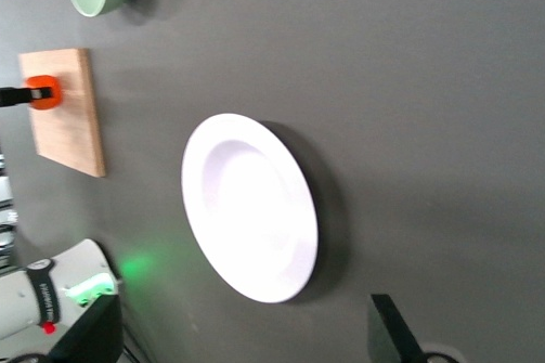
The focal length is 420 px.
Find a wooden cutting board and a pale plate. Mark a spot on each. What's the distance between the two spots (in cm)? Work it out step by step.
Wooden cutting board: at (64, 129), depth ≈ 85.6 cm
Pale plate: at (247, 197), depth ≈ 50.0 cm
Difference in the image plane ≈ 40.5 cm
Depth difference = 85.6 - 50.0 = 35.6 cm
Distance = sqrt(difference in the image plane^2 + depth difference^2) = sqrt(40.5^2 + 35.6^2) = 53.9 cm
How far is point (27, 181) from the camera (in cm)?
117.8
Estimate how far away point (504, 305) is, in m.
0.320
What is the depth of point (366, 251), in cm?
40.2
